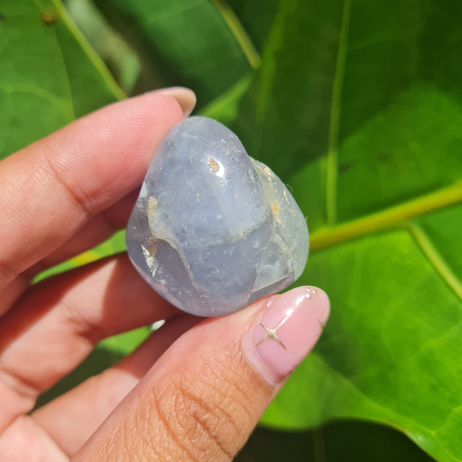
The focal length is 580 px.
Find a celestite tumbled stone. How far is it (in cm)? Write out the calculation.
Location: (214, 223)
Edges: (172, 128), (248, 302)
Apparent size = √((248 - 172)² + (302 - 128)²) = 190 px
True size ≈ 3.3 cm
Depth = focal length · true size / apparent size = 580 · 3.3 / 190 = 10.1 cm
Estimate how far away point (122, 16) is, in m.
0.14
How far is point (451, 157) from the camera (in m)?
0.12
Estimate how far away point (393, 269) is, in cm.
12.3
